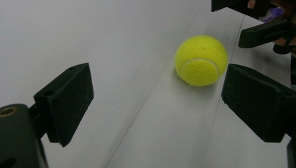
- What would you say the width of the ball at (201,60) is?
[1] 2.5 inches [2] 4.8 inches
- [1]
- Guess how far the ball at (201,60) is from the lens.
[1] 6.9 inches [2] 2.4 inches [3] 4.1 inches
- [1]
